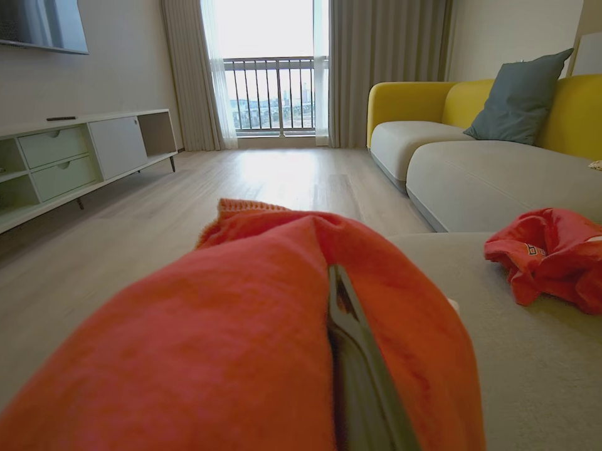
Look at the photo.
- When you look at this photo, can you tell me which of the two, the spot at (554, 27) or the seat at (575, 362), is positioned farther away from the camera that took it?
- The spot at (554, 27).
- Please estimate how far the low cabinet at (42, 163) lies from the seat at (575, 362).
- 6.1 ft.
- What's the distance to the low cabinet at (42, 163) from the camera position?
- 4.7 ft.
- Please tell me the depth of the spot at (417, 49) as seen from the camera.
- 10.4 ft.
